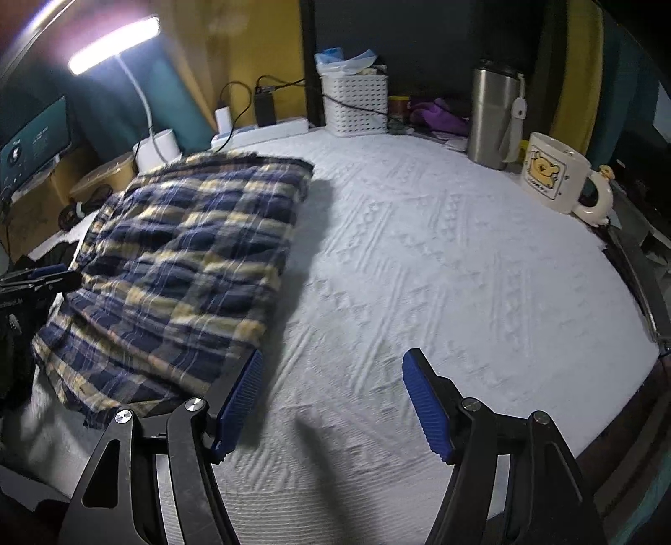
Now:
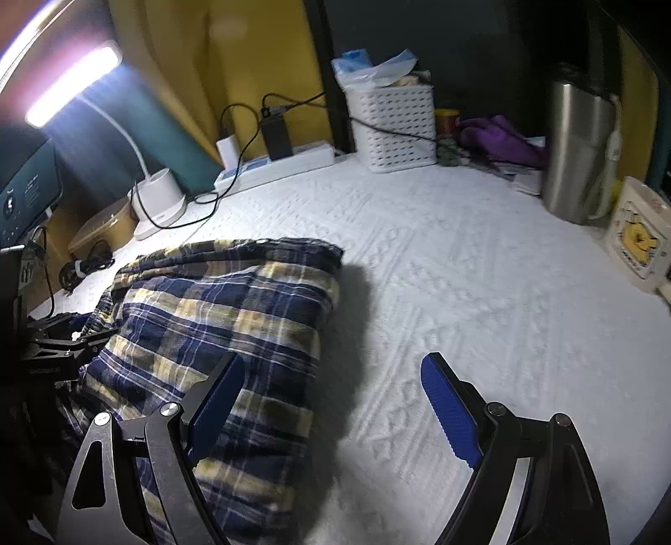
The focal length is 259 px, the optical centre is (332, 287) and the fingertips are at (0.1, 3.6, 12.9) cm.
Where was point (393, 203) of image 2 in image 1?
[351, 152]
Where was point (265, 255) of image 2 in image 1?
[262, 161]
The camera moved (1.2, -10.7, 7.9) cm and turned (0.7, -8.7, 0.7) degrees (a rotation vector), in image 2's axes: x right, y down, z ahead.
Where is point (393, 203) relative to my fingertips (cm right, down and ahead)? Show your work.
Same point in image 1: (351, 152)
Lens distortion: too large to triangulate
Depth ≈ 26.0 cm
Right of the camera ≈ 6.5 cm
Down from the camera ≈ -9.0 cm
Offset = (right, down, depth) − fingertips = (6.5, -9.0, 26.0) − (0.1, 3.6, 12.9) = (6.4, -12.6, 13.1) cm
Between the fingers? no
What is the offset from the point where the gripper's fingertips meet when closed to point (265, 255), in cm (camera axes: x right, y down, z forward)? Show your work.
Same point in image 1: (262, 161)
Lens distortion: too large to triangulate
Depth ≈ 17.4 cm
Right of the camera ≈ -4.6 cm
Down from the camera ≈ -2.3 cm
Offset = (right, down, depth) − fingertips = (-4.6, -2.3, 17.4) − (0.1, 3.6, 12.9) = (-4.7, -5.9, 4.5) cm
Between the fingers? no
